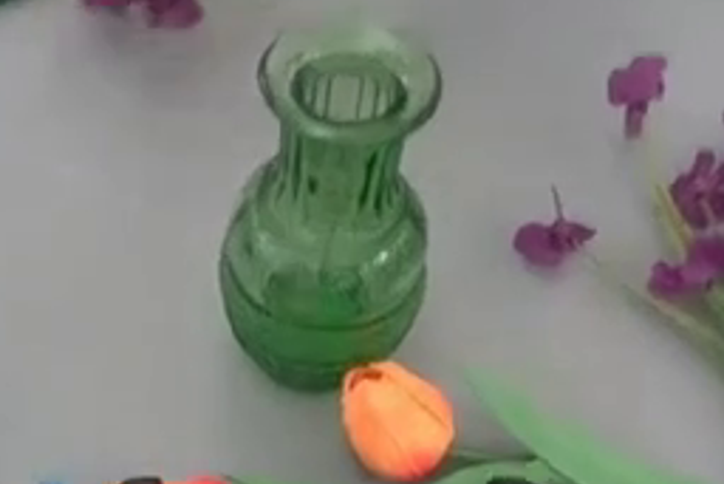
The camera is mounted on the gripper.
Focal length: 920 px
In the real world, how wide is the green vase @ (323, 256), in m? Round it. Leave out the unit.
0.06
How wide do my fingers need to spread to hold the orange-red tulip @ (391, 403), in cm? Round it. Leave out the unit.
4
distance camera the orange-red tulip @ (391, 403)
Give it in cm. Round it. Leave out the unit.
31
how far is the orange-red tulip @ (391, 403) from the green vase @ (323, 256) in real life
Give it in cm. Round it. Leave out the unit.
6
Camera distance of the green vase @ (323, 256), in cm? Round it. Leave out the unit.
28
